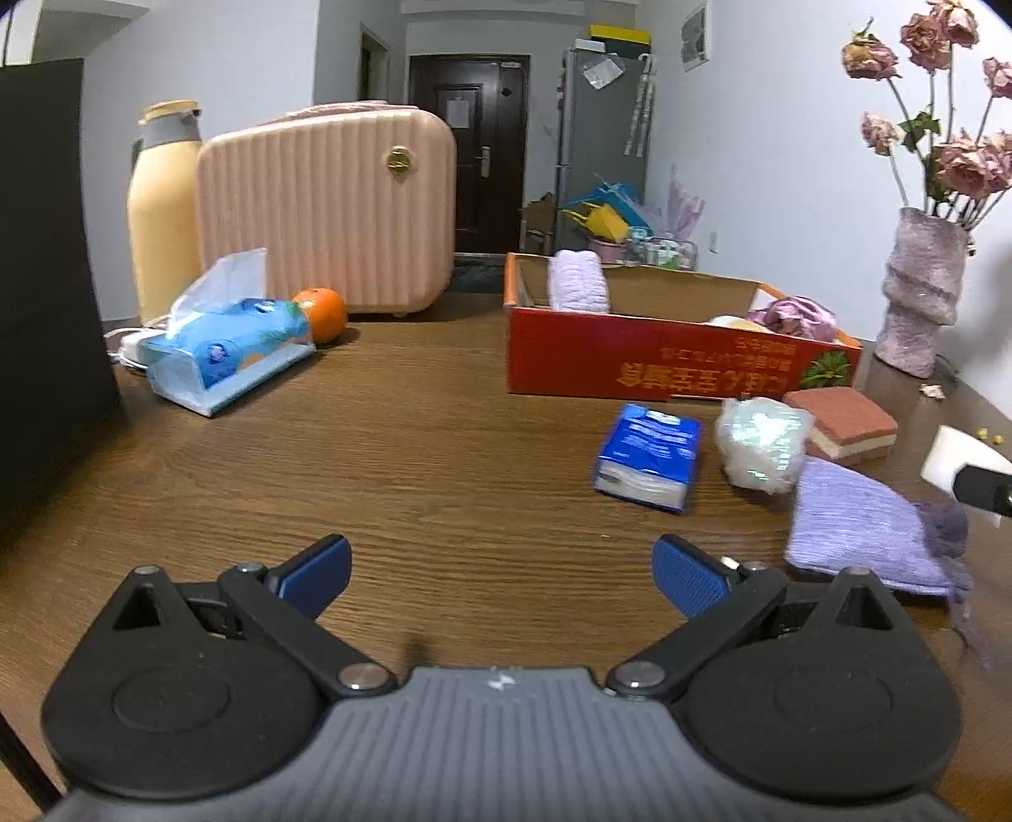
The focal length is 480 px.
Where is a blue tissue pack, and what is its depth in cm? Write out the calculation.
Pixel: (649, 456)
Edges: (603, 444), (695, 469)
Size in pixels = sqrt((695 - 603)^2 + (469 - 444)^2) = 95 px
Physical size: about 5.4 cm
Depth = focal length * physical size / size in pixels = 480 * 5.4 / 95 = 27.3 cm
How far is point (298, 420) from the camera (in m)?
0.322
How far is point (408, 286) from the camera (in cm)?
48.4
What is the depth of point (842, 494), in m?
0.212
